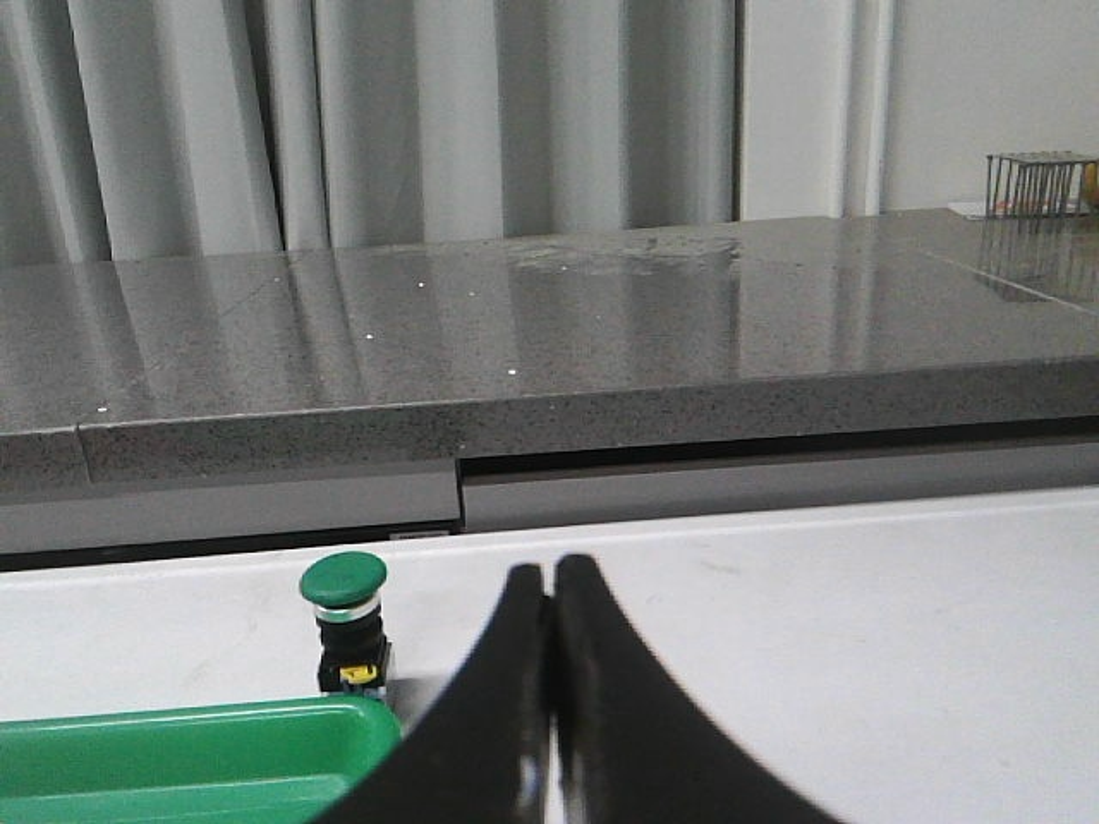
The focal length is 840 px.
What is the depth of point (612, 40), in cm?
105.1
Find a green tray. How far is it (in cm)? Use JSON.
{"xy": [272, 763], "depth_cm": 37.2}
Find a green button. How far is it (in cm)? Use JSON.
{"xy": [340, 579], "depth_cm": 38.0}
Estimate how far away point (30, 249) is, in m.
1.114
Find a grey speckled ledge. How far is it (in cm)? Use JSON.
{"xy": [165, 369], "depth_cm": 62.8}
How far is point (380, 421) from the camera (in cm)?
52.7
